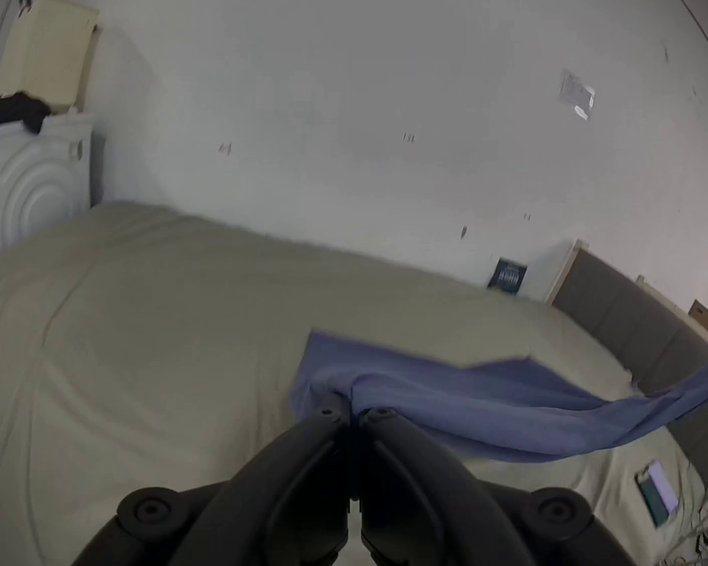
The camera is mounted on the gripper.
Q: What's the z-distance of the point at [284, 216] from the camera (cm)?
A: 104.0 centimetres from the camera.
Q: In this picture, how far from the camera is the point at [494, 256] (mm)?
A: I'd estimate 1154 millimetres.
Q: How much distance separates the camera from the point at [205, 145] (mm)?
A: I'd estimate 896 millimetres.
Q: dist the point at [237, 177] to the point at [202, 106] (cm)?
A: It's about 31.4 centimetres.
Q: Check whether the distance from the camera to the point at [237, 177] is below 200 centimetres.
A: yes
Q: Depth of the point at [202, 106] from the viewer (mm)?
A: Roughly 826 millimetres.
